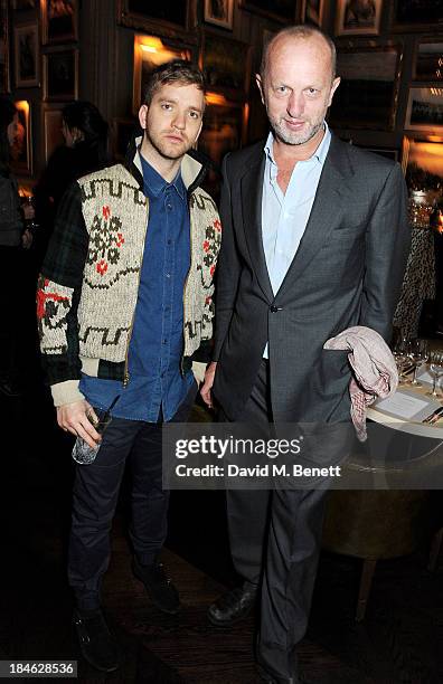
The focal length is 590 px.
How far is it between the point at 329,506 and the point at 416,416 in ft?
1.71

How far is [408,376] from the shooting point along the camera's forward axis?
9.25ft

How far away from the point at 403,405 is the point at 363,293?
2.61 ft

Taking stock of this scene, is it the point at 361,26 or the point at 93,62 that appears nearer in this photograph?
the point at 93,62

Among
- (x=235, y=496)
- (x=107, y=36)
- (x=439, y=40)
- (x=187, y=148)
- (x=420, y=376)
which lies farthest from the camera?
(x=439, y=40)

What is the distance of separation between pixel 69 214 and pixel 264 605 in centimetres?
144

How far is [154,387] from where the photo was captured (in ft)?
6.43

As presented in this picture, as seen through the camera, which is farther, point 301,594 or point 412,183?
point 412,183

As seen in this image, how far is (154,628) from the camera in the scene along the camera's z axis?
2285 mm

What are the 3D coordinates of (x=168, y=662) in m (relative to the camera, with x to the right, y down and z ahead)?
(-0.19, 1.15, 2.13)

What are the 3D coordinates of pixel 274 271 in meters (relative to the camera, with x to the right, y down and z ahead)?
(0.17, -0.22, 1.87)

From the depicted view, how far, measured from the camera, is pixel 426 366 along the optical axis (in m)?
2.88

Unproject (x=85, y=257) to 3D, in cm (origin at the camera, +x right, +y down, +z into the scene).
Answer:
(-40, -25, 175)

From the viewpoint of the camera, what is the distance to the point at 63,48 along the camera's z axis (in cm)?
545

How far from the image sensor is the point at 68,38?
210 inches

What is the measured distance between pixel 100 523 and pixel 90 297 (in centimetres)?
80

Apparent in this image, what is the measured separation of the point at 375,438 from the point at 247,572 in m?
1.01

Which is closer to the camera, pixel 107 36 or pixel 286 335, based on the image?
pixel 286 335

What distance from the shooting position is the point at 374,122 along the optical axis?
24.0 feet

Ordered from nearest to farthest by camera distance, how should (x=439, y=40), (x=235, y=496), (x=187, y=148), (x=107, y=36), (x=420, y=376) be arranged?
(x=187, y=148), (x=235, y=496), (x=420, y=376), (x=107, y=36), (x=439, y=40)

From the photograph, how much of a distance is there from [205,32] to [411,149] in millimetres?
2856

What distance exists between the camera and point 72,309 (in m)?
1.81

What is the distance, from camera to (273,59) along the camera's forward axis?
1.70m
